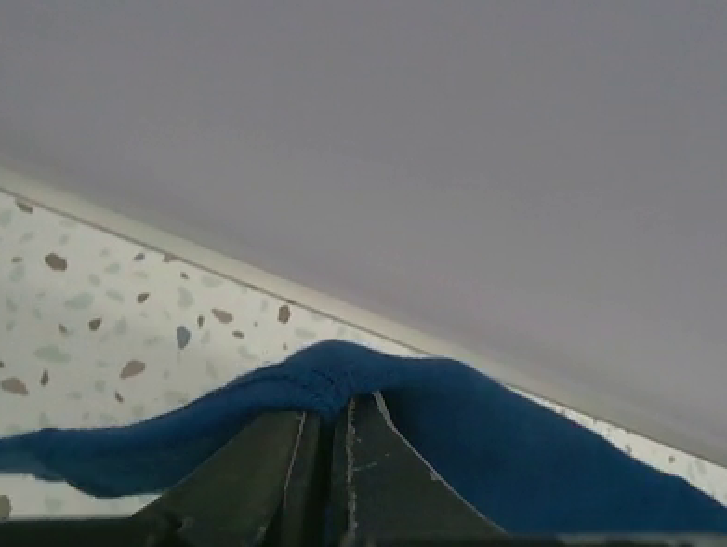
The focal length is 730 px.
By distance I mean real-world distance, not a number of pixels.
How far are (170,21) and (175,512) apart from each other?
0.48 meters

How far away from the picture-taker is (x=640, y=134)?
0.53 m

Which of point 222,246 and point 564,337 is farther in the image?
point 564,337

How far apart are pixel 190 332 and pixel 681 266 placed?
44.0cm

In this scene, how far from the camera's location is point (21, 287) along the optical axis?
59.1cm

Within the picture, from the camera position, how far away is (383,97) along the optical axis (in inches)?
20.98

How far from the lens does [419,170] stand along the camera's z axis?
58.9 centimetres

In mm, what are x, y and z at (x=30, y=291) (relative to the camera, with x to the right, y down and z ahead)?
(-271, 14, 593)

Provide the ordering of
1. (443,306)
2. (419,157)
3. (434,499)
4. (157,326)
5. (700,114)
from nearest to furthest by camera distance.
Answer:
(434,499) < (700,114) < (419,157) < (157,326) < (443,306)

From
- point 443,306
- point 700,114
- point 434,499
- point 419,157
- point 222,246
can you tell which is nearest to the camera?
point 434,499

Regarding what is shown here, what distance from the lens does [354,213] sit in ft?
2.10

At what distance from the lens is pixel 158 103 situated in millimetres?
567

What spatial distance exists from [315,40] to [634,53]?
0.708 ft

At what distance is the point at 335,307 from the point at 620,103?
34.0cm

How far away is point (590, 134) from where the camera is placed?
0.53 meters

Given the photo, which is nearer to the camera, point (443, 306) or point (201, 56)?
point (201, 56)

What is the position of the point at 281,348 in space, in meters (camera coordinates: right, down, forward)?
(-0.075, 0.069, 0.674)

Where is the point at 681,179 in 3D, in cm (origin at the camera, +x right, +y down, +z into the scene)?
(24.8, -7.3, 55.8)

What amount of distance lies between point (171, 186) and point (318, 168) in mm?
141

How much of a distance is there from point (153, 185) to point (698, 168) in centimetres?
45.5

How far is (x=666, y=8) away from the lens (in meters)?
0.44

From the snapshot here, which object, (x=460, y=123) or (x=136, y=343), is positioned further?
(x=136, y=343)

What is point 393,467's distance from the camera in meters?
0.09
